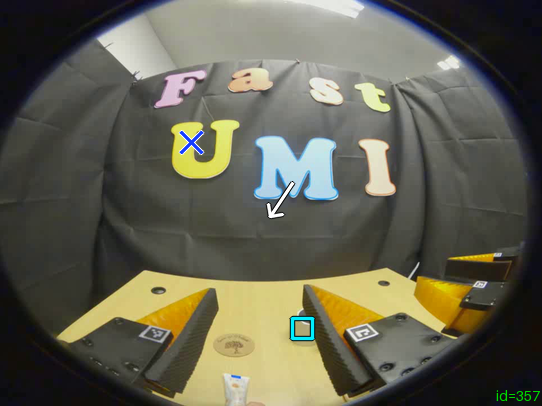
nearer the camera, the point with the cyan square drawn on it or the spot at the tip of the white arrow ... The point with the cyan square drawn on it
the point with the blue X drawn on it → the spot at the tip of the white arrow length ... 622 millimetres
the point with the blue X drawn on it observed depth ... 871 millimetres
